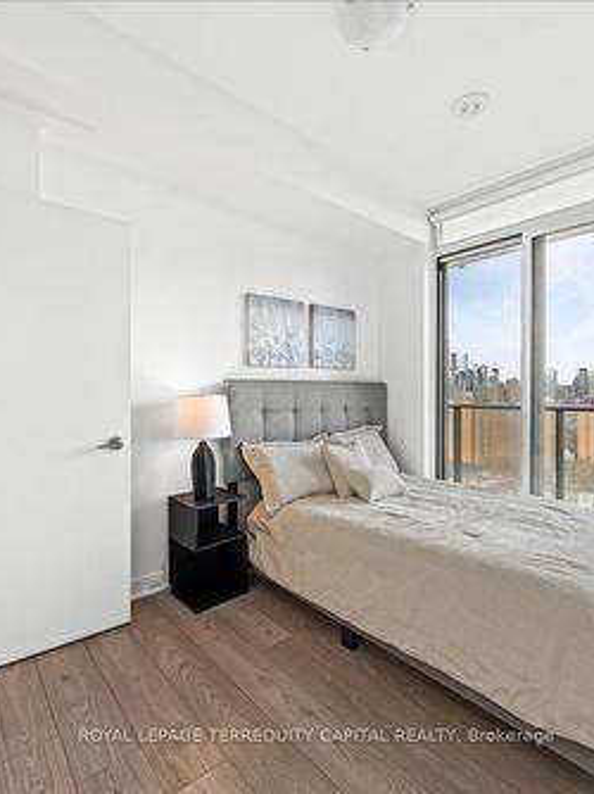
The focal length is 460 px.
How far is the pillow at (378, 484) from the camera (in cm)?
263.3
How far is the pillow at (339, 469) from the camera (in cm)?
273.4
